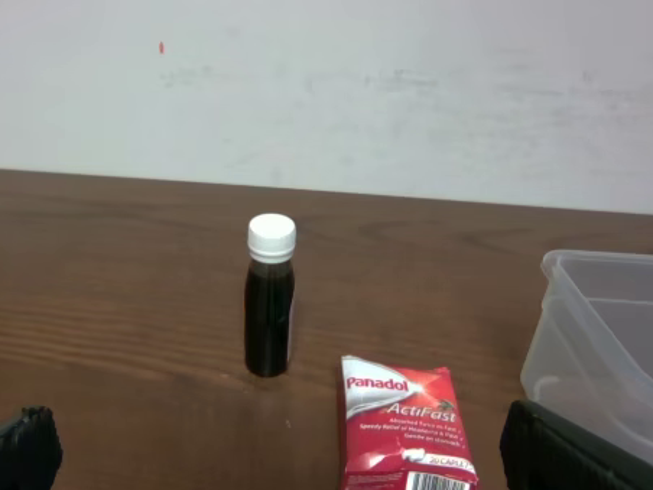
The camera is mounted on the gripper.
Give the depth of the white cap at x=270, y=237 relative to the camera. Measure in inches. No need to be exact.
Around 11 inches.
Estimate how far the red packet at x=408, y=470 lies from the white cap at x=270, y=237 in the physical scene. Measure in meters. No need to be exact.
roughly 0.15 meters
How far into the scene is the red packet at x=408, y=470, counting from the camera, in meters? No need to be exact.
Approximately 0.24 meters.
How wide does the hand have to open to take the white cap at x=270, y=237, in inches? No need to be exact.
1 inch or so.
